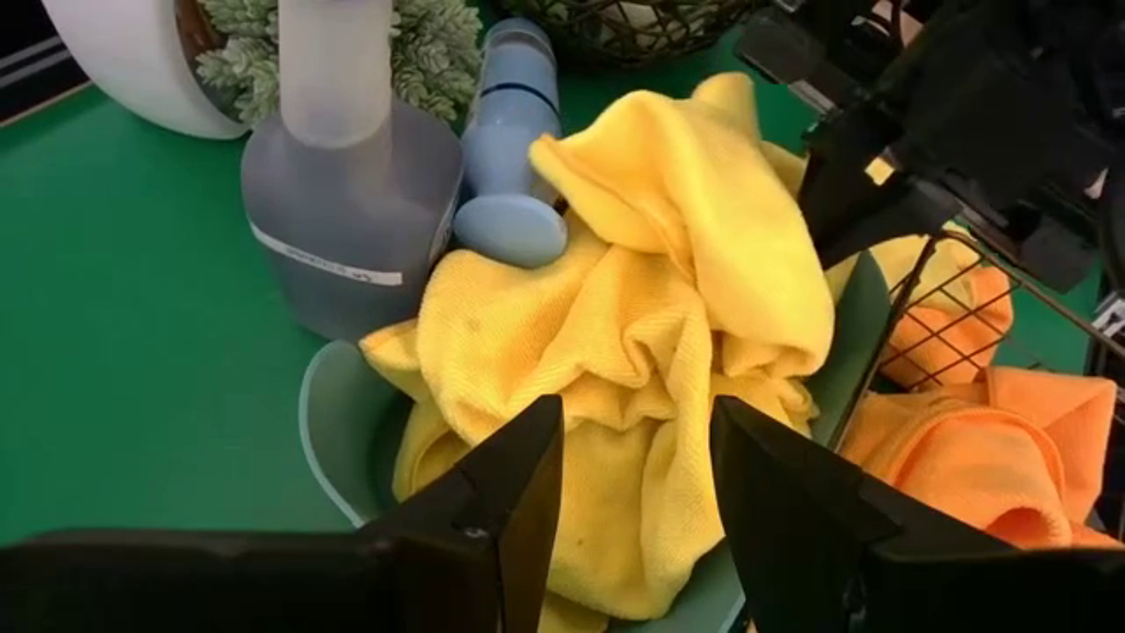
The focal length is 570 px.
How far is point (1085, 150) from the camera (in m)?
0.184
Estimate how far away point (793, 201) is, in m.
0.244
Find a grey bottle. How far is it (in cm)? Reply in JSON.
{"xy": [354, 157], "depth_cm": 21.5}
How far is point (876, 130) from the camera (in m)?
0.229
